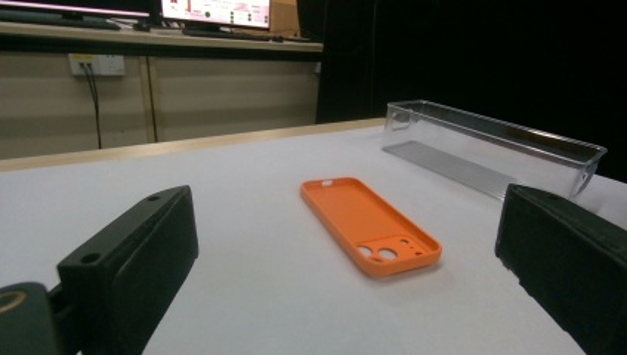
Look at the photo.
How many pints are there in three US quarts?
There are six pints in three US quarts.

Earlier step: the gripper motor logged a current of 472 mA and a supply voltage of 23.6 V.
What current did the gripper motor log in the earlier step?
The gripper motor logged a current of 472 mA.

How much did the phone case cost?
I can't tell the price of the phone case from the photo.

How far is the orange phone case seen at (x=367, y=224) to the spot at (x=586, y=204) in m?
I get 0.303 m.

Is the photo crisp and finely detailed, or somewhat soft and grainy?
The photo is somewhat soft and grainy.

The orange phone case seen at (x=367, y=224) or the spot at (x=42, y=151), which one's closer?
the orange phone case seen at (x=367, y=224)

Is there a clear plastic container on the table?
Yes, a clear plastic container is on the table.

